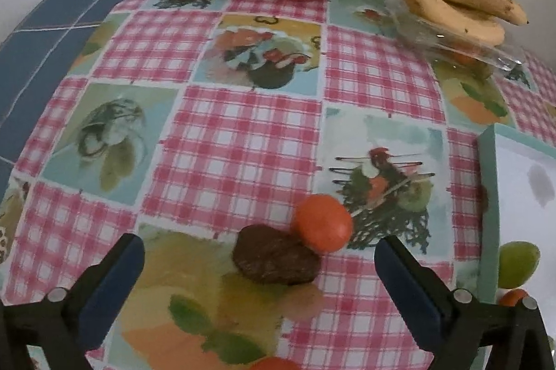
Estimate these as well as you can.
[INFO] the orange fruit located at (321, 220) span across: 0.03 m
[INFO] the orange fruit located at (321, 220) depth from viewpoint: 0.16 m
